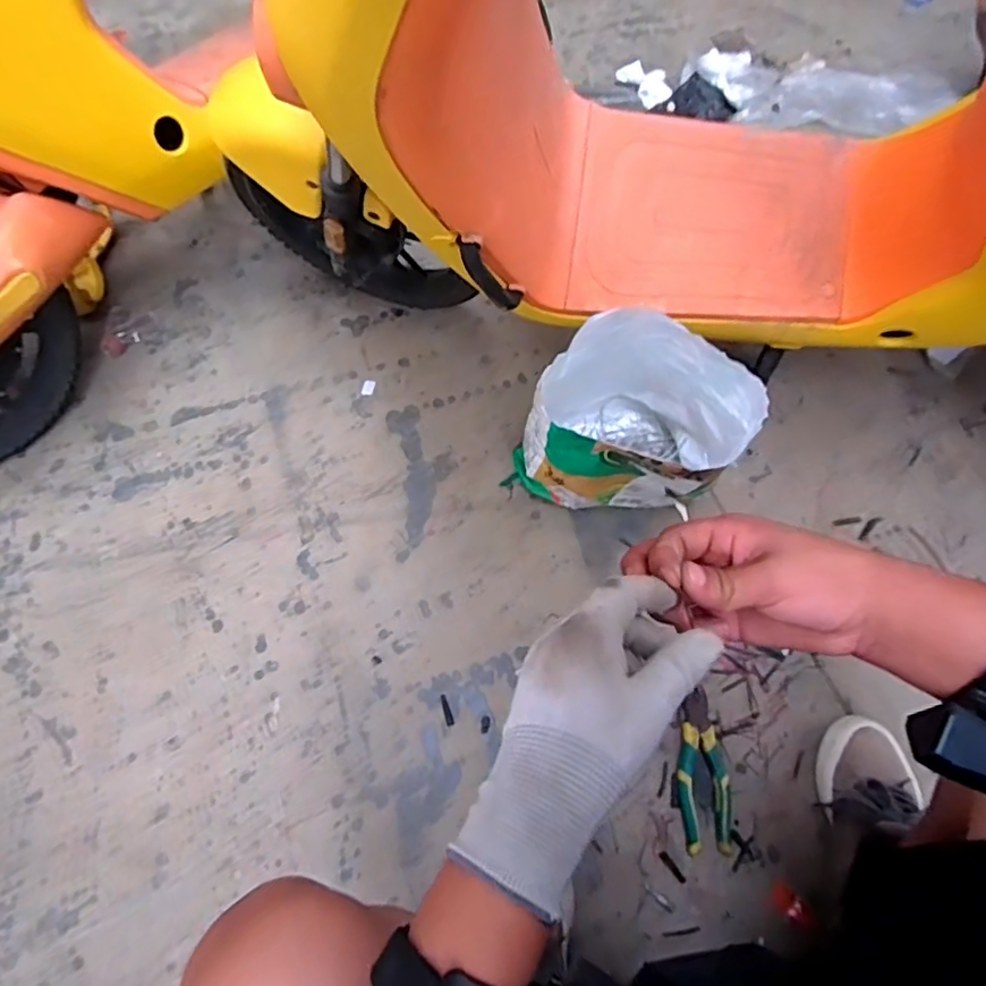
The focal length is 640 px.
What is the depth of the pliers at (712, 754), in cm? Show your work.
Opposite edges: (693, 690), (700, 850)
True size across the line of sight: about 19.0 cm
Apparent size = sqrt((700 - 693)^2 + (850 - 690)^2) = 160 px
Distance = focal length * true size / apparent size = 640 * 19.0 / 160 = 76.0 cm
